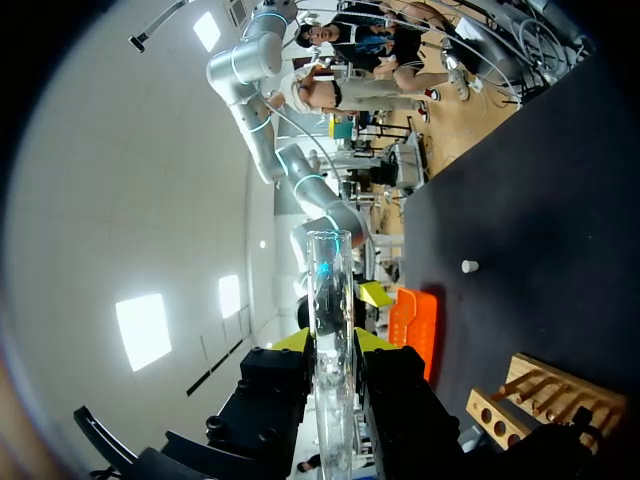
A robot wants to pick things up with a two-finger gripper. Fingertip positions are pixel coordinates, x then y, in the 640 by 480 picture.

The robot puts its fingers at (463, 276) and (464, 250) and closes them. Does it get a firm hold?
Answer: No

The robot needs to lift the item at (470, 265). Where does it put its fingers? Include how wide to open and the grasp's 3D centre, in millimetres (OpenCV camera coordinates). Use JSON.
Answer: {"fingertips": [[472, 254], [473, 277]], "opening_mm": 42, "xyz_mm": [254, 28, 318]}

